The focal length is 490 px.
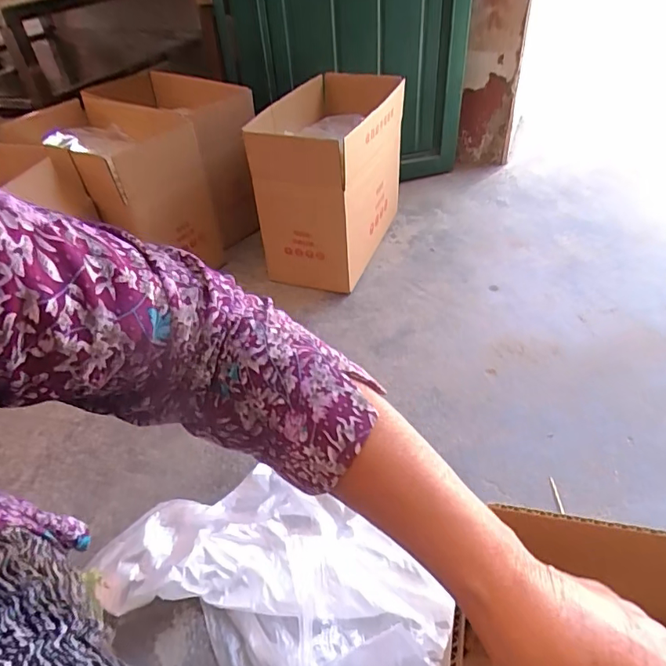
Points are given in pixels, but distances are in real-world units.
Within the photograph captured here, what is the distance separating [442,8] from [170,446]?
129.8 cm

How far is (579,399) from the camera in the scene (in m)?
0.801

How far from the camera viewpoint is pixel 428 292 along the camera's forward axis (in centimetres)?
106.8

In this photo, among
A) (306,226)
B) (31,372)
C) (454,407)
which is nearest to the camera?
(31,372)

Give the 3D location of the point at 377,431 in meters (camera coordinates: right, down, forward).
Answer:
(0.024, 0.053, 0.267)

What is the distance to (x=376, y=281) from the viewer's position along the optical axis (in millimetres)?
1093

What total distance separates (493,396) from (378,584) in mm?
379

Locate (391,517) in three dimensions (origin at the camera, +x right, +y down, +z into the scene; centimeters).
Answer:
(3.1, 9.7, 26.0)

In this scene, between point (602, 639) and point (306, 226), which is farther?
point (306, 226)

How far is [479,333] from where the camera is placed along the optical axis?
0.955 meters

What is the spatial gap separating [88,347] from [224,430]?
10.0 centimetres

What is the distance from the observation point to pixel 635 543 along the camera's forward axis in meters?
0.304

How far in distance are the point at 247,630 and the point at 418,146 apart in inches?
55.42

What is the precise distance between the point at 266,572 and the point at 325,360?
442mm

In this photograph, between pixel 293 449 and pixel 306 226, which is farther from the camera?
pixel 306 226

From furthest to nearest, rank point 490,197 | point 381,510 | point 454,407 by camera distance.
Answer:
1. point 490,197
2. point 454,407
3. point 381,510

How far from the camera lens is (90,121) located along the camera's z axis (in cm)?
118.7

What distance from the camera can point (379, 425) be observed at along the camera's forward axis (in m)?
0.270

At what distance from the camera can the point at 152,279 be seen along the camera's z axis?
0.816 ft

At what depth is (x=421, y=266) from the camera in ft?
3.811

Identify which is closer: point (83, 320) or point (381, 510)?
point (83, 320)

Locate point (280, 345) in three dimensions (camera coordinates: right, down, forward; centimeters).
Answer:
(-2.9, 0.7, 27.7)

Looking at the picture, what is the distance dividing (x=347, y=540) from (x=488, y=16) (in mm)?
1485
